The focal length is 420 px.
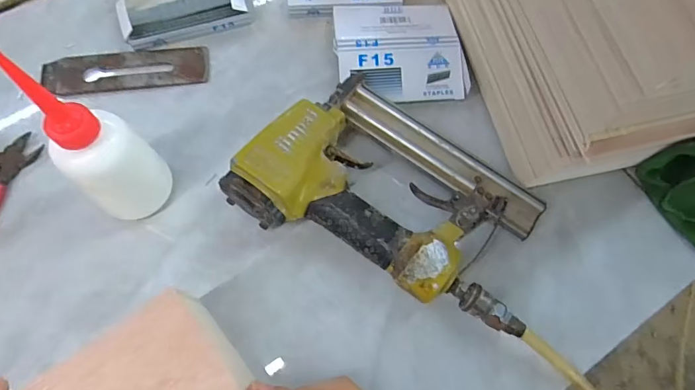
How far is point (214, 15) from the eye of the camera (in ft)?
1.461

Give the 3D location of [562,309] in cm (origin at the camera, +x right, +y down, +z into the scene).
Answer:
(18.6, 9.9, 36.3)

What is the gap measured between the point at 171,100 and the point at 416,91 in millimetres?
241

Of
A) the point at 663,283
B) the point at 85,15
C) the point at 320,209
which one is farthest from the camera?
the point at 85,15

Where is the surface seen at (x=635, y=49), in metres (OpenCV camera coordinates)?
(0.169, -0.086, 0.245)

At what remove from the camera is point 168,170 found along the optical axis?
14.80 inches

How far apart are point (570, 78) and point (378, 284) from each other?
214 millimetres

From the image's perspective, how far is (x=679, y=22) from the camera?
21.8cm

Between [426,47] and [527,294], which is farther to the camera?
[426,47]

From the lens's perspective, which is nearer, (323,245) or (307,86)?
(323,245)

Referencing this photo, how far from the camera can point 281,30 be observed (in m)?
0.449

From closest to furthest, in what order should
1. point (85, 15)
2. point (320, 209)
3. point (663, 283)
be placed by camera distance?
1. point (320, 209)
2. point (663, 283)
3. point (85, 15)

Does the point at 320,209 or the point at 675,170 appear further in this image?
the point at 675,170

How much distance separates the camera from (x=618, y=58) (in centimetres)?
25.7

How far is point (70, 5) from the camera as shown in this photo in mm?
448

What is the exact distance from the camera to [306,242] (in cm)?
36.6

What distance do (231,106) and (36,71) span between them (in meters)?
0.191

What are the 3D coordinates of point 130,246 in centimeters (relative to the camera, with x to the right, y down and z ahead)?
(-18.7, 4.4, 36.0)

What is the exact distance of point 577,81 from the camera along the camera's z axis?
291 mm

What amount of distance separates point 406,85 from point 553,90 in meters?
0.140

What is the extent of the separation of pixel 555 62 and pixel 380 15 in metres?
0.193

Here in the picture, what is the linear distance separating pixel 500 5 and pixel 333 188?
0.214m

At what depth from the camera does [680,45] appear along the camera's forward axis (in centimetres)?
22.1
